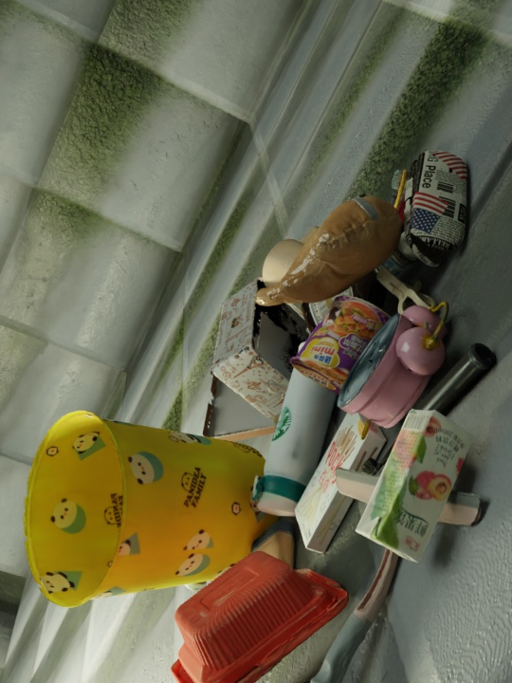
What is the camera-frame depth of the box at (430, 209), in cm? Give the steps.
Edge pixels: (441, 151), (431, 267)
True size across the line of sight ~ 13.5 cm
Size in pixels = sqrt((441 - 431)**2 + (267 - 151)**2) = 116 px
Focal length ~ 870 px
Distance = focal length * true size / size in pixels = 870 * 13.5 / 116 = 101.2 cm
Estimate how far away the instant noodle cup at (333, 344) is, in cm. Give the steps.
Edge pixels: (365, 300), (312, 380)
True size across the line of sight ~ 11.4 cm
Size in pixels = sqrt((365 - 312)**2 + (380 - 300)**2) = 96 px
Distance = focal length * true size / size in pixels = 870 * 11.4 / 96 = 103.3 cm
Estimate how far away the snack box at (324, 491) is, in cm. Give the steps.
Edge pixels: (371, 423), (305, 548)
True size across the line of sight ~ 16.3 cm
Size in pixels = sqrt((371 - 305)**2 + (548 - 423)**2) = 141 px
Distance = focal length * true size / size in pixels = 870 * 16.3 / 141 = 100.6 cm
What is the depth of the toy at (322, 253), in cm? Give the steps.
Edge pixels: (264, 306), (377, 197)
True size across the line of sight ~ 18.7 cm
Size in pixels = sqrt((377 - 264)**2 + (306 - 197)**2) = 157 px
Distance = focal length * true size / size in pixels = 870 * 18.7 / 157 = 103.6 cm
